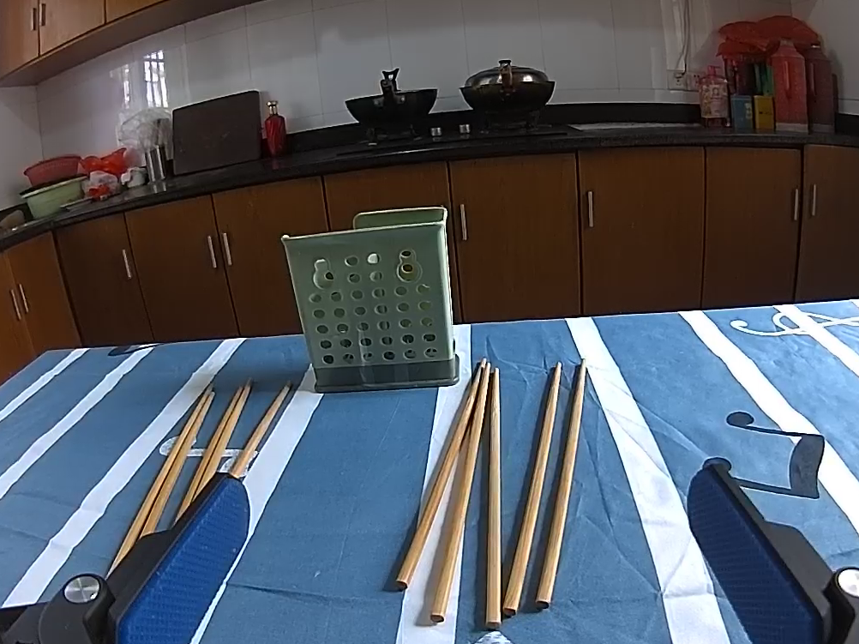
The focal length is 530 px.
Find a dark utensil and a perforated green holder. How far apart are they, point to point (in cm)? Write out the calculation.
Dark utensil: pixel (506, 87), depth ≈ 155.6 cm
Perforated green holder: pixel (373, 285), depth ≈ 41.6 cm
Offset in the image plane ≈ 73.4 cm
Depth offset = 155.6 − 41.6 = 114.0 cm
Straight-line distance = √(offset in the image plane² + depth offset²) = √(73.4² + 114.0²) = 135.6 cm
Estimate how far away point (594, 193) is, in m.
1.503
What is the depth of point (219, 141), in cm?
189.0
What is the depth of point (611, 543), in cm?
26.8
